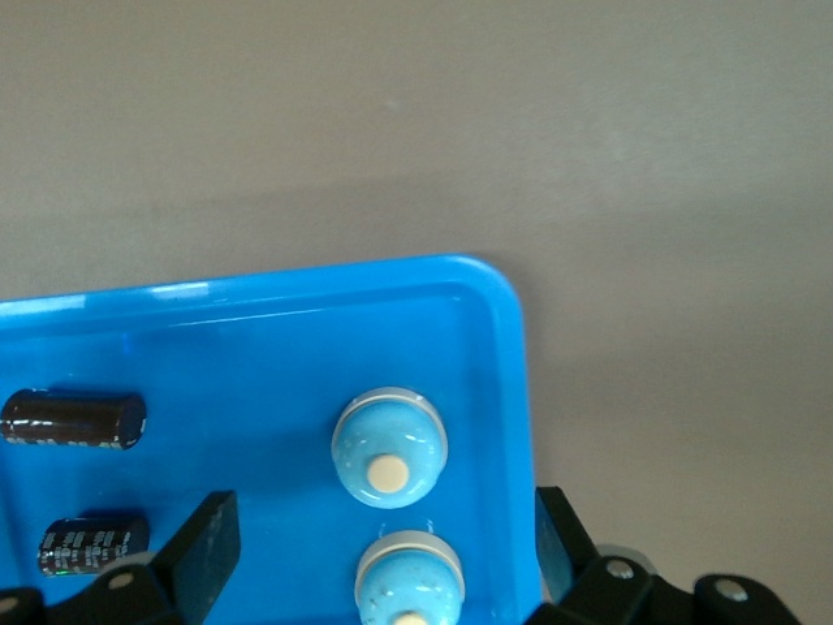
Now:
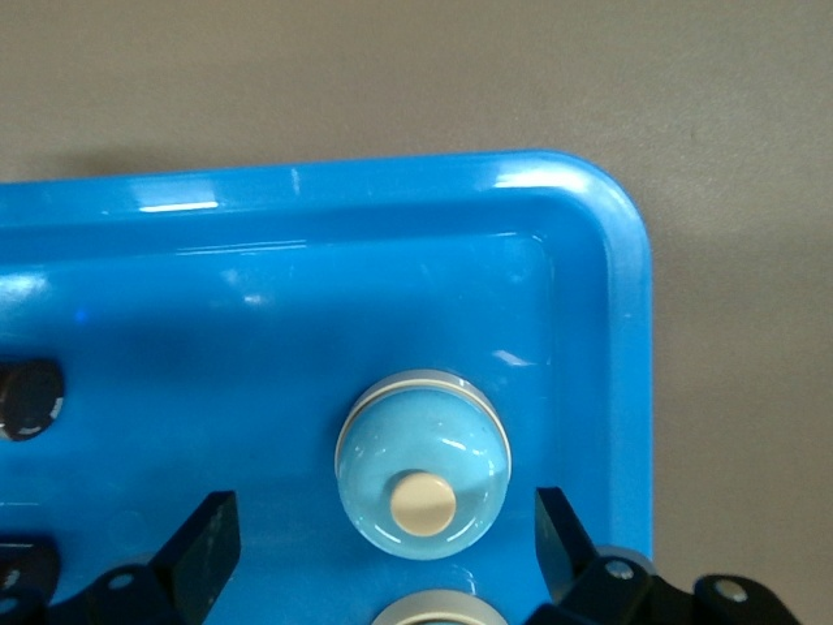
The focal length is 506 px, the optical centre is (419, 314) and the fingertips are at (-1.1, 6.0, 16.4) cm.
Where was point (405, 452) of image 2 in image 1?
[376, 442]
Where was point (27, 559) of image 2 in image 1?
[133, 524]
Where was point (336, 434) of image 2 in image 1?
[332, 431]
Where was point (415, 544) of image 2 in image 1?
[387, 498]
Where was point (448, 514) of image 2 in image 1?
[405, 478]
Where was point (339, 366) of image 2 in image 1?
[331, 387]
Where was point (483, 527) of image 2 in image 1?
[430, 485]
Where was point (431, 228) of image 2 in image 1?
[386, 298]
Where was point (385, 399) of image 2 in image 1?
[363, 409]
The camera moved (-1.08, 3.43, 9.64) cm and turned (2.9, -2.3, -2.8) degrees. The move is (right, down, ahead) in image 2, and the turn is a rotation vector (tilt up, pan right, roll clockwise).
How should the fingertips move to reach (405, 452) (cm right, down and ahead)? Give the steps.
Same point in image 1: (376, 442)
Lens distortion: small
With the camera's turn undone = (376, 442) rotated by (-2.9, 2.3, 2.8) degrees = (389, 467)
Shift in x = 389 − 405 = -16 px
Pixels from centre = 389 − 419 = -30 px
Depth = (focal length × move right − pixels from centre × move ahead) ÷ shift = (506 × (-1.08) − (-30) × 9.64) ÷ (-16) = (-546.48 − (-289.2)) ÷ (-16) = -257.28 ÷ (-16) = 16.1 cm
Right of the camera = (x − centre x) × depth ÷ focal length = (405 − 419) × 16.1 ÷ 506 = -0.4 cm
Down from the camera = (y − centre y) × depth ÷ focal length = (452 − 314) × 16.1 ÷ 506 = 4.4 cm
Offset = (right, down, depth) − fingertips = (-0.4, 4.4, 16.1) − (-1.1, 6.0, 16.4) = (0.7, -1.6, -0.3) cm
If I closed now, would that point be between the fingertips? maybe
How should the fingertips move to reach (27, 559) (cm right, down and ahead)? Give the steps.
Same point in image 1: (133, 524)
Lens distortion: small
With the camera's turn undone = (133, 524) rotated by (-2.9, 2.3, 2.8) degrees = (143, 536)
Shift in x = 143 − 27 = 116 px
Pixels from centre = 143 − 419 = -276 px
Depth = (focal length × move right − pixels from centre × move ahead) ÷ shift = (506 × (-1.08) − (-276) × 9.64) ÷ 116 = (-546.48 − (-2660.64)) ÷ 116 = 2114.16 ÷ 116 = 18.2 cm
Right of the camera = (x − centre x) × depth ÷ focal length = (27 − 419) × 18.2 ÷ 506 = -14.1 cm
Down from the camera = (y − centre y) × depth ÷ focal length = (559 − 314) × 18.2 ÷ 506 = 8.8 cm
Offset = (right, down, depth) − fingertips = (-14.1, 8.8, 18.2) − (-1.1, 6.0, 16.4) = (-13.0, 2.8, 1.8) cm
If I closed now, would that point be between the fingertips? no
